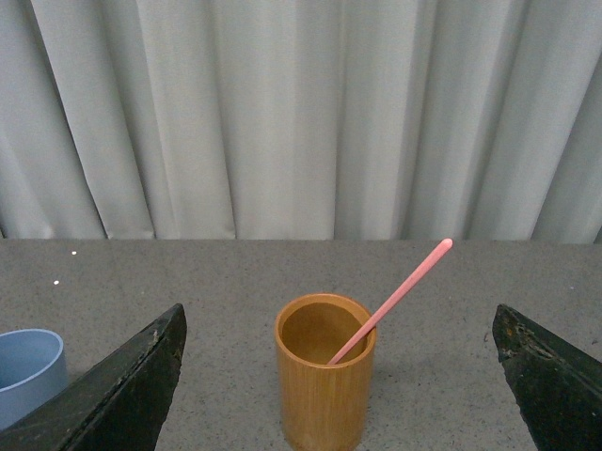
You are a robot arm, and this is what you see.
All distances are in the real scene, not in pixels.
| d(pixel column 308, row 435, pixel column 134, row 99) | 50.2 cm. |
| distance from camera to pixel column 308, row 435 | 31.5 cm. |
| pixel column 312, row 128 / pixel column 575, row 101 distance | 37.5 cm. |
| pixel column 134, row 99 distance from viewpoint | 54.7 cm. |
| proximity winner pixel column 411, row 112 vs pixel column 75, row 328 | Pixel column 75, row 328. |
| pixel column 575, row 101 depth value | 52.7 cm. |
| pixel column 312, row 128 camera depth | 54.4 cm. |
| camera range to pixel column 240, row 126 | 57.0 cm. |
